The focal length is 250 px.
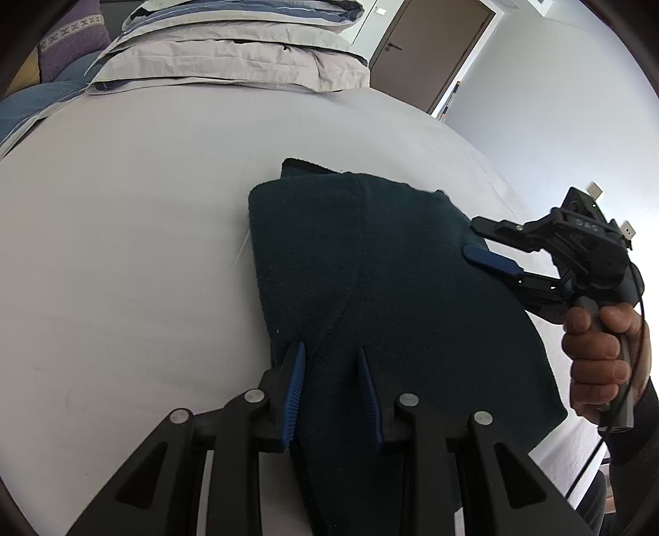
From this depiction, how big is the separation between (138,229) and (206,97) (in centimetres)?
35.5

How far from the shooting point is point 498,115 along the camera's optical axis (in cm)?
148.9

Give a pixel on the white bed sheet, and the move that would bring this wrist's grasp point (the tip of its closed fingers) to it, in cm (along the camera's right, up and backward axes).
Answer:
(124, 248), offset (-14.0, 6.1, -0.1)

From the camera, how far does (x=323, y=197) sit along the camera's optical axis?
173 millimetres

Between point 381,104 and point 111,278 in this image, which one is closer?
point 111,278

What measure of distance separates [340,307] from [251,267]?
0.220 ft

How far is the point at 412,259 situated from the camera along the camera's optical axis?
167 mm

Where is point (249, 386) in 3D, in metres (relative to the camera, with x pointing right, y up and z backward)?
(-0.040, -0.050, -0.119)

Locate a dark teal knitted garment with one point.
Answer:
(387,289)

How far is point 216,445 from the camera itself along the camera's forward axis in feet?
0.182

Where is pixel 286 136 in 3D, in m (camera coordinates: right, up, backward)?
(-0.057, 0.203, -0.299)

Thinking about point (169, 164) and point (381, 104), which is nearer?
point (169, 164)

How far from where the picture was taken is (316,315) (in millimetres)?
130

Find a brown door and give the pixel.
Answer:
(433, 45)

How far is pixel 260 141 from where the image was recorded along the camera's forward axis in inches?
10.68

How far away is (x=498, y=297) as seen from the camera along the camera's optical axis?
0.566ft

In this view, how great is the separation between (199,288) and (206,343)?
0.036 meters

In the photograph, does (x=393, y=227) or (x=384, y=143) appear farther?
(x=384, y=143)

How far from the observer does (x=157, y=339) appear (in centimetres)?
11.2

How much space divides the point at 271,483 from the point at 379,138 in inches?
20.65
